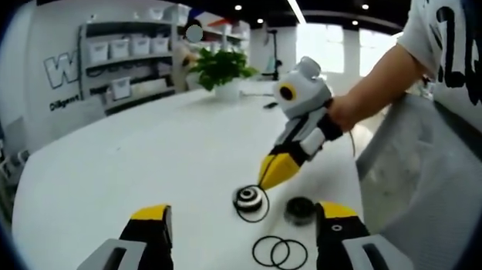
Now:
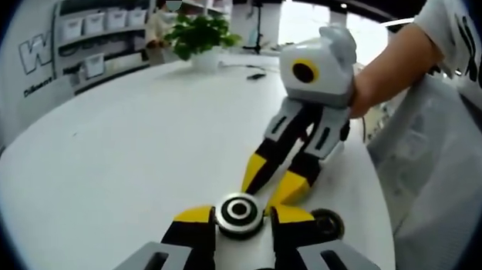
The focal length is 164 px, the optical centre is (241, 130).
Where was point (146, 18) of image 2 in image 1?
[168, 45]
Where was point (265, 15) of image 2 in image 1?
[281, 40]
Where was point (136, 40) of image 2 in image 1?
[160, 66]
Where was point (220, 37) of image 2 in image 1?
[239, 69]
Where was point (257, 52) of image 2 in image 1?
[276, 78]
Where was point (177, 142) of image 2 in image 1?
[208, 157]
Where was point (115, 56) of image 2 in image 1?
[140, 80]
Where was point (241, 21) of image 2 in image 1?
[259, 47]
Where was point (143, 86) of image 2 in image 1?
[174, 113]
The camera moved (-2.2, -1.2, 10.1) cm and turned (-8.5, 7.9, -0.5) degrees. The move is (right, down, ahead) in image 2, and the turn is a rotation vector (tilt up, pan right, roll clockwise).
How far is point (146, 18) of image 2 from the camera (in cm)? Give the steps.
Match in image 1: (168, 45)
Lens distortion: too large to triangulate
Depth: about 165.2 cm
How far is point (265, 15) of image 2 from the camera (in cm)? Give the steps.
Match in image 1: (281, 40)
Lens distortion: too large to triangulate
Depth: about 416.0 cm
